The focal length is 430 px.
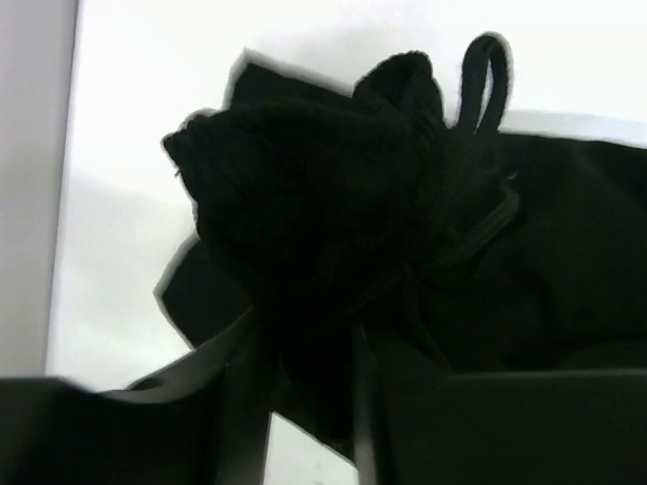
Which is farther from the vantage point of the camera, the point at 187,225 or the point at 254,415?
the point at 187,225

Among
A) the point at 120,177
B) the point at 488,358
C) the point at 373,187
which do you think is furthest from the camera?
the point at 120,177

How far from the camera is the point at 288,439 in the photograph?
1.017 ft

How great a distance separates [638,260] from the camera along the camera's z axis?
21.3 cm

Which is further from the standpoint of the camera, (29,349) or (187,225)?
(29,349)

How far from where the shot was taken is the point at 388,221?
0.430ft

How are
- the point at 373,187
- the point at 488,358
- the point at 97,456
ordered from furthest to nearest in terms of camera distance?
1. the point at 488,358
2. the point at 373,187
3. the point at 97,456

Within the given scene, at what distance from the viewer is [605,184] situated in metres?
0.222

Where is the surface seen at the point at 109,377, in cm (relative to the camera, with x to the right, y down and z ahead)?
(-19.0, 12.0, 37.7)

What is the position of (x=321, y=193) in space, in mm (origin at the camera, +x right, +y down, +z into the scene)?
(-1, -14, 127)

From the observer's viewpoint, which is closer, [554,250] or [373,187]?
[373,187]

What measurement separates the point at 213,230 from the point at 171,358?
260 millimetres

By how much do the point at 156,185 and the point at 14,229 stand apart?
0.186 m

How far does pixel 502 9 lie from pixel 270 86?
0.155m

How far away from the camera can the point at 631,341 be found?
20.9 centimetres

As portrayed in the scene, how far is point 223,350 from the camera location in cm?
9.2

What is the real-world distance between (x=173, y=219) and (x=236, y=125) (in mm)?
245

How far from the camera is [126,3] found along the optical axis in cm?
36.1

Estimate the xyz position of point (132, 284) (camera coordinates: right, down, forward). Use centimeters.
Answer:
(-16.3, 3.6, 36.4)

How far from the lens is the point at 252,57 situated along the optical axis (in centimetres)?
31.5

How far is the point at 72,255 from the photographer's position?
39.1 centimetres

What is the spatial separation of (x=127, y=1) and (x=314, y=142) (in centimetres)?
33.6

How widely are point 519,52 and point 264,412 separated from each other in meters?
0.246
